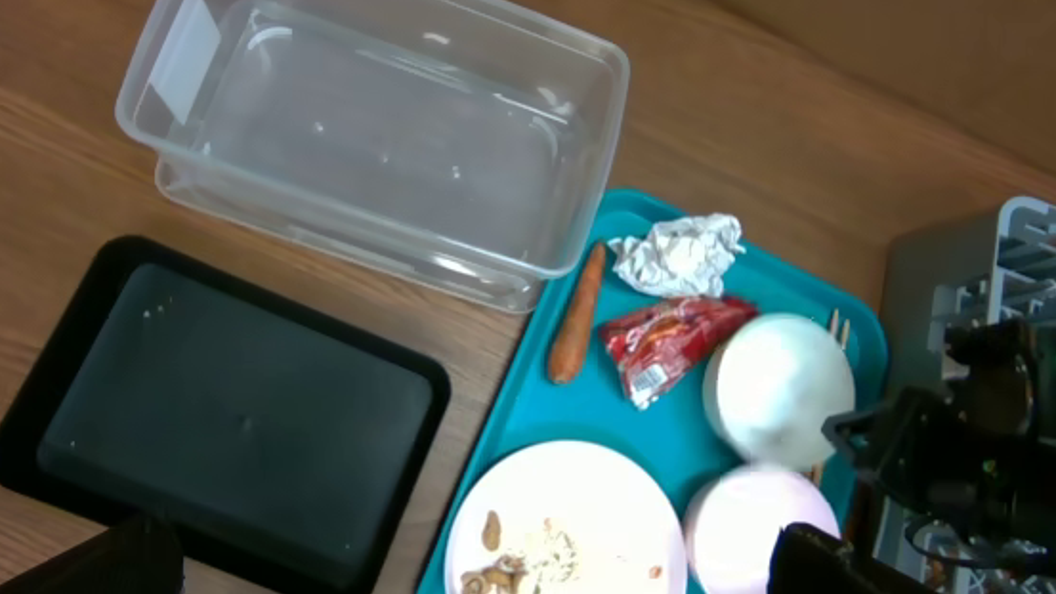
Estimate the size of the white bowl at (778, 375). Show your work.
True span ≈ 10.2 cm
Opposite edges: (729, 339), (819, 430)
Span in the image = √((819 - 729)² + (430 - 339)²) = 128 px
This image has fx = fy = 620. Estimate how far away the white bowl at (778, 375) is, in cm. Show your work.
Distance = focal length × true span / span in the image = 620 × 10.2 / 128 = 49.4 cm
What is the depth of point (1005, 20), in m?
0.503
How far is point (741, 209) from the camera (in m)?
0.562
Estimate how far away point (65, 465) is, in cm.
43.9
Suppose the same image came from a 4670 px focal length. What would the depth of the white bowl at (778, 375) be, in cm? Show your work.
Distance = focal length × true span / span in the image = 4670 × 10.2 / 128 = 372.1 cm
